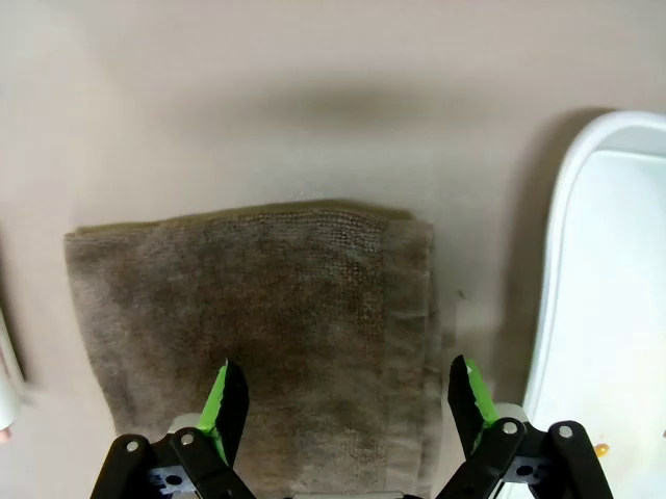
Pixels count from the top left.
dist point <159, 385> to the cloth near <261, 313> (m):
0.065
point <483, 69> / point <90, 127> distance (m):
0.163
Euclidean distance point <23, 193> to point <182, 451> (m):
0.150
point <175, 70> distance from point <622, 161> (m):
0.193
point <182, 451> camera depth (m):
0.088
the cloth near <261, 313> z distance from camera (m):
0.142
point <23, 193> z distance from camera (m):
0.141
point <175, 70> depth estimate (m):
0.128
